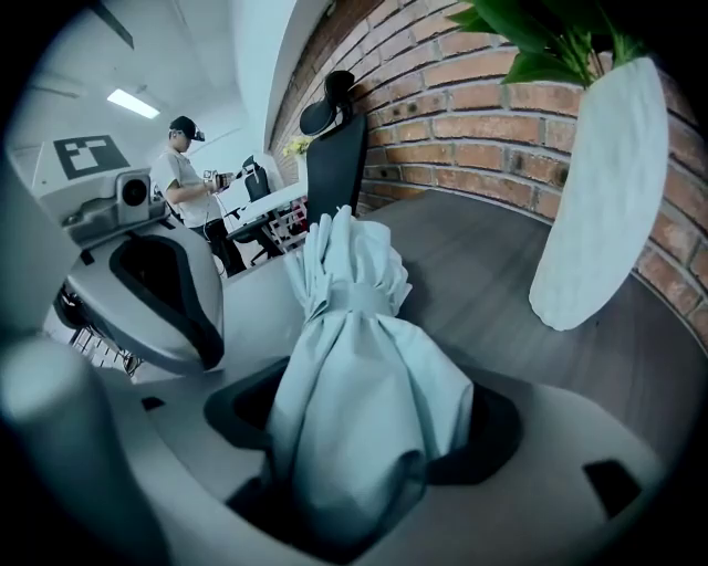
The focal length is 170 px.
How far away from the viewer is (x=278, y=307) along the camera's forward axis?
215mm

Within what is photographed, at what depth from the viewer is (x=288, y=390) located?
5.7cm

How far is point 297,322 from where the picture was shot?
0.188 meters

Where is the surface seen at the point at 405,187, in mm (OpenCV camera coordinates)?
(165, -294, 481)

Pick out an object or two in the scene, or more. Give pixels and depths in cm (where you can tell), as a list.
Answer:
- person (187,178)
- cloth (360,409): 5.4 cm

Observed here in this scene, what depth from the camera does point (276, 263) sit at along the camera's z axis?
0.307m

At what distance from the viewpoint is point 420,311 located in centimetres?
15.6

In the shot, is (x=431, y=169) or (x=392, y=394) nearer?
(x=392, y=394)

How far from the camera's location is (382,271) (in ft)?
0.373

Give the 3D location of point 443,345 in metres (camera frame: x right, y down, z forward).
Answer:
(0.075, 0.056, 0.126)

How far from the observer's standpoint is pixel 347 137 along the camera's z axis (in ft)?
1.217

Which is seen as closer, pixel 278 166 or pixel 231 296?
pixel 231 296

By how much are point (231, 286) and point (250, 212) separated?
0.766m

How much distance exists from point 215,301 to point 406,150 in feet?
1.776

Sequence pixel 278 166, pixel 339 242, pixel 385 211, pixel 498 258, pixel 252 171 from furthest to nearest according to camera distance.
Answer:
pixel 278 166 → pixel 252 171 → pixel 385 211 → pixel 498 258 → pixel 339 242

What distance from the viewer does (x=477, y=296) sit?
14.7 cm

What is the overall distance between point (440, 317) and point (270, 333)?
7.46 inches

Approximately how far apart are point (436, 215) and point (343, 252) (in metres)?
0.262
